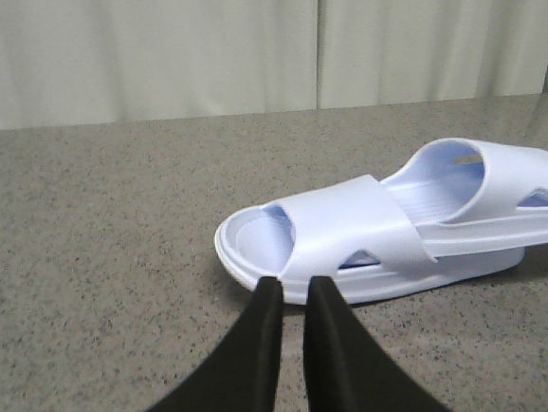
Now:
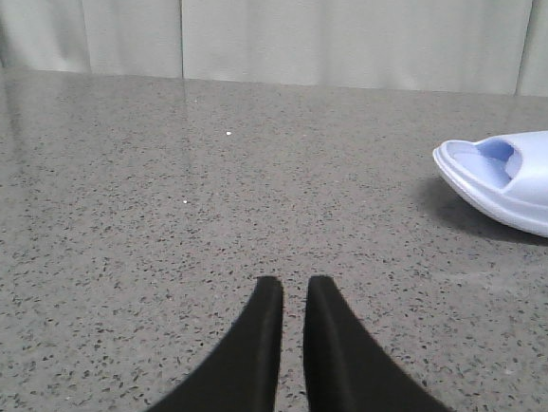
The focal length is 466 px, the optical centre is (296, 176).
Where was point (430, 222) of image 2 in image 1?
[221, 308]
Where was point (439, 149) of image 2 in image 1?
[219, 232]
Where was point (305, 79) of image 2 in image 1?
[99, 116]
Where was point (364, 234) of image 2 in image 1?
[147, 346]
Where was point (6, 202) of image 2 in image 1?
out of view
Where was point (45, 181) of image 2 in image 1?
out of view
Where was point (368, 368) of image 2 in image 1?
on the gripper
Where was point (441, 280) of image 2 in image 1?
hidden
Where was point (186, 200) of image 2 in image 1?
out of view
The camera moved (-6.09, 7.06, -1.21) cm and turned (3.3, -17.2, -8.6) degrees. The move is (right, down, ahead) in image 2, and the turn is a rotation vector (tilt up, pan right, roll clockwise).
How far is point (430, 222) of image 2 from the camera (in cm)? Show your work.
Same point in image 1: (221, 308)
Lens distortion: small
Without the rotation = (221, 308) rotated by (-3.3, 17.2, 8.6) degrees = (340, 334)
Disparity in y = 334 - 222 = 112 px
Pixels from centre = 334 - 176 = 158 px
Depth = (focal length * move down - pixels from centre * move ahead) / disparity = (466 * 7.06 - 158 * (-1.21)) / 112 = (3289.96 - (-191.18)) / 112 = 3481.14 / 112 = 31.1 cm
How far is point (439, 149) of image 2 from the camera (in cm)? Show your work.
Same point in image 1: (219, 232)
Lens distortion: small
Without the rotation = (219, 232) rotated by (-3.3, 17.2, 8.6) degrees = (350, 257)
Disparity in y = 257 - 149 = 108 px
Pixels from centre = 257 - 176 = 81 px
Depth = (focal length * move down - pixels from centre * move ahead) / disparity = (466 * 7.06 - 81 * (-1.21)) / 108 = (3289.96 - (-98.01)) / 108 = 3387.97 / 108 = 31.4 cm
